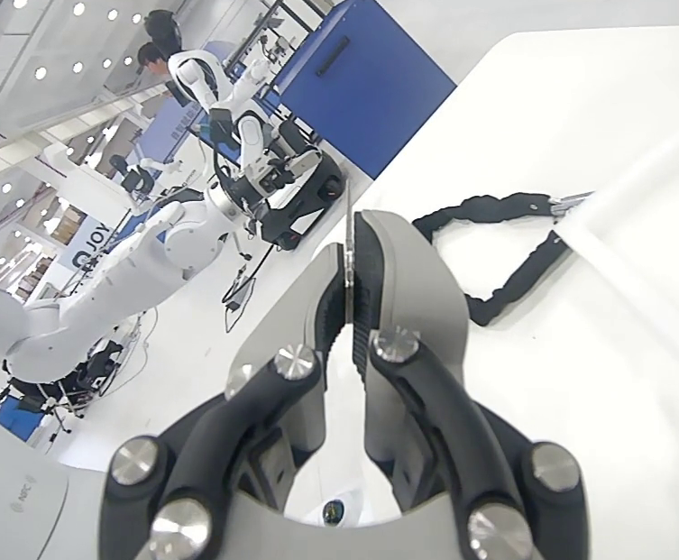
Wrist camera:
Is the spot at pixel (498, 444) in excess of 3.4 cm from the lens? Return JSON. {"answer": true}
Measure how far the spot at pixel (498, 444) and the spot at pixel (594, 168) are from each other. Use centimeters. No need to be exact. Return JSON. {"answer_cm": 47}
Please tell me the depth of the spot at pixel (351, 431) as seen from the camera. Use centimeters. No need to be exact. Return JSON. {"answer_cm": 49}
How far is the spot at pixel (414, 163) from me, looking through this camera in centimeters? No need to be exact. Return JSON. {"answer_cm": 78}
How far off is the spot at pixel (219, 26) from whoever took this picture in centimeters? No need to be exact. Return JSON. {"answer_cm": 571}
